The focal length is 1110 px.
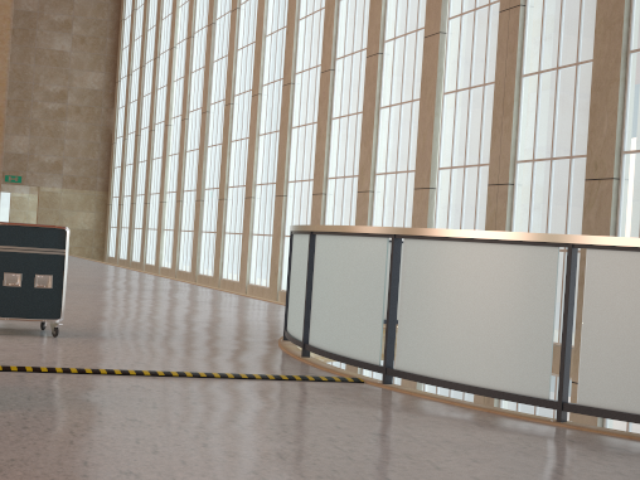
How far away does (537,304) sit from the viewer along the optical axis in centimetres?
1090

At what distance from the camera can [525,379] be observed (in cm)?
1095

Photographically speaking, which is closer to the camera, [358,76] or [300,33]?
[358,76]

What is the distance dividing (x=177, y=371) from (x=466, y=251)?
11.4 ft

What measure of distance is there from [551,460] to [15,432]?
4039mm

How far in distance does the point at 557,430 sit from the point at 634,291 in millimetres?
1417

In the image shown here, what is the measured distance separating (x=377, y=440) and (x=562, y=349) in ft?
8.28

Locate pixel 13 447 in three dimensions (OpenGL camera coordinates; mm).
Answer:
(-2084, -1416, -7437)

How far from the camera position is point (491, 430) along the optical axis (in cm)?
997

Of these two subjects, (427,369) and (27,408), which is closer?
(27,408)

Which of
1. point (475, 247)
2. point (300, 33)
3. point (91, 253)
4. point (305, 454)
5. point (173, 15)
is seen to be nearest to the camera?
point (305, 454)

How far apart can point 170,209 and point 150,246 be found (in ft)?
13.0

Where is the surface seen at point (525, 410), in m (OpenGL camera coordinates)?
(3.83, -3.18, -21.38)

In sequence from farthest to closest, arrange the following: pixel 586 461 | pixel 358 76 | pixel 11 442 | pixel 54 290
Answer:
pixel 358 76 > pixel 54 290 > pixel 586 461 > pixel 11 442

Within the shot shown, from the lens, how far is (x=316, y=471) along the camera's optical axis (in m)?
7.52

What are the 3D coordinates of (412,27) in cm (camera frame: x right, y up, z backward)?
(220, 510, -2701)

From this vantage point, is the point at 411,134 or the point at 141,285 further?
the point at 141,285

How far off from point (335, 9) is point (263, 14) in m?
6.63

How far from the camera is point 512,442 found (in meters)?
9.38

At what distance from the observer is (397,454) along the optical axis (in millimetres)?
8425

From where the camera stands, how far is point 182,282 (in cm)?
3539

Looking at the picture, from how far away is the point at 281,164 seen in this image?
34.9m

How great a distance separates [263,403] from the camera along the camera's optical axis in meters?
10.4
